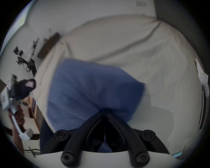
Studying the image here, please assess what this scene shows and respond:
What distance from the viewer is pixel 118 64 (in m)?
0.152

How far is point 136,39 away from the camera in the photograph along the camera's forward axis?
0.173 metres

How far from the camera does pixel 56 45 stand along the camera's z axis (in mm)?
633

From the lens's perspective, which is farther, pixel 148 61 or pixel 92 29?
pixel 92 29

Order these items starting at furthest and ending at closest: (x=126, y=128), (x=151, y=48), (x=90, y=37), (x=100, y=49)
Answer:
(x=90, y=37)
(x=100, y=49)
(x=151, y=48)
(x=126, y=128)

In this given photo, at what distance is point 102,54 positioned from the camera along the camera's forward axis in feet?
0.604

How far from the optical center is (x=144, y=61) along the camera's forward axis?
13.3cm

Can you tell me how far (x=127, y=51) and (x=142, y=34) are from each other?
0.147 meters

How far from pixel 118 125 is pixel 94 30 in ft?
1.682

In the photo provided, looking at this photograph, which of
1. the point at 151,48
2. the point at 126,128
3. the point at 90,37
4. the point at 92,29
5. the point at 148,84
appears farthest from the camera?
the point at 92,29

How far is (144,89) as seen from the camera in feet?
0.384

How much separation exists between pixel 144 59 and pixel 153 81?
0.061m

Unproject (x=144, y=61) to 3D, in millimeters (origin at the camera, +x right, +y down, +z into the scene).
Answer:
(102, -58, 133)

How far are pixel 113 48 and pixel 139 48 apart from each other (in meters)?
0.081

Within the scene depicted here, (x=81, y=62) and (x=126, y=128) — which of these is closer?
(x=126, y=128)

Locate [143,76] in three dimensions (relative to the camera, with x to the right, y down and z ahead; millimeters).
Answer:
(90, -18, 125)

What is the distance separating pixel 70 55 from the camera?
0.258 m

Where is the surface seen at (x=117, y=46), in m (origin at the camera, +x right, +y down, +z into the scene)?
(0.043, -0.125, 0.180)

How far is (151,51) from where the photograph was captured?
0.136 m

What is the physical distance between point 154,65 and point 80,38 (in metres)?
0.454

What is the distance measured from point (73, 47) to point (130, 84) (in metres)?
0.368

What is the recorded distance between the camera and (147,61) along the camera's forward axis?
131 mm

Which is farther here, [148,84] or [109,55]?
[109,55]
